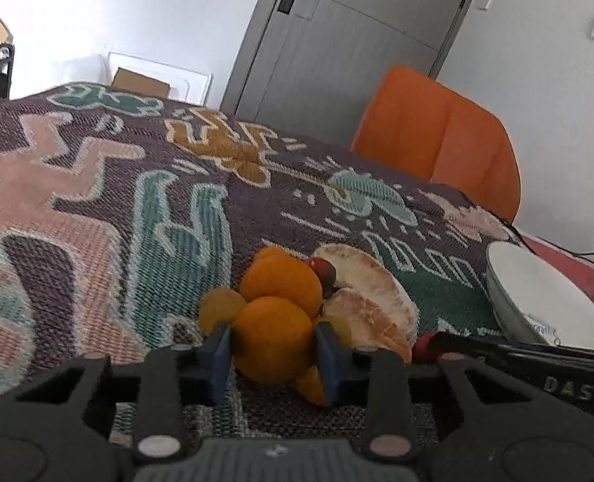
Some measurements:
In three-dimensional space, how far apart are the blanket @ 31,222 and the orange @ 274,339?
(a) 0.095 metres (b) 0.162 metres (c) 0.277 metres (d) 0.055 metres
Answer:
b
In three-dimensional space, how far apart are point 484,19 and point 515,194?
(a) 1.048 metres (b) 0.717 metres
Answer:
a
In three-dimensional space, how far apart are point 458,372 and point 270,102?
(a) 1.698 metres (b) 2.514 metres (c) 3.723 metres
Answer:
a
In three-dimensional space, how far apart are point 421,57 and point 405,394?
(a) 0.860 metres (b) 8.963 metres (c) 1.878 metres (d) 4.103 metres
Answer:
c
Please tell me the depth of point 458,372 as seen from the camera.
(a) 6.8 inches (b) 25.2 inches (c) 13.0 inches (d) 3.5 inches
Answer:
d
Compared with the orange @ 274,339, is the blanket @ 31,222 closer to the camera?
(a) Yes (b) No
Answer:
b
